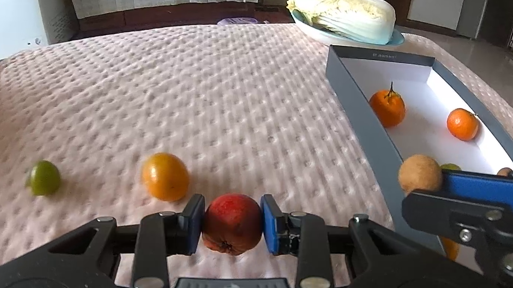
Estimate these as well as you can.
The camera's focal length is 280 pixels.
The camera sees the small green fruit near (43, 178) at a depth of 184mm.
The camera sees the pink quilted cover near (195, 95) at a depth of 303mm.
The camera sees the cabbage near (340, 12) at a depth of 407mm.
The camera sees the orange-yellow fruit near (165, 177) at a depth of 185mm.
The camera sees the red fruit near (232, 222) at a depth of 131mm.
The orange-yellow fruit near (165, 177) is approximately 35mm in width.
